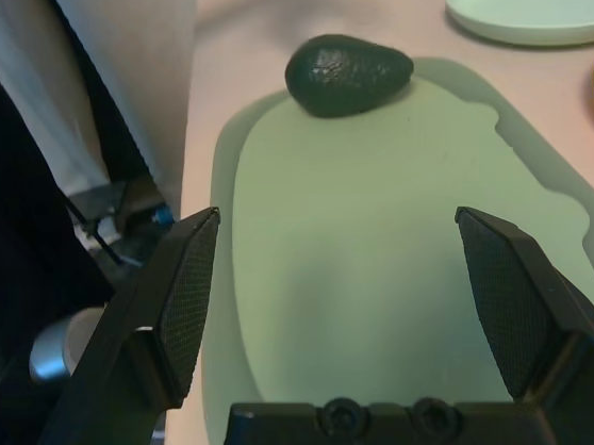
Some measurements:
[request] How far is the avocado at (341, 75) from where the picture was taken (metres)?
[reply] Close to 0.306 metres.
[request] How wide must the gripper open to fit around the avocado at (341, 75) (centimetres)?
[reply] 8.3 centimetres wide.
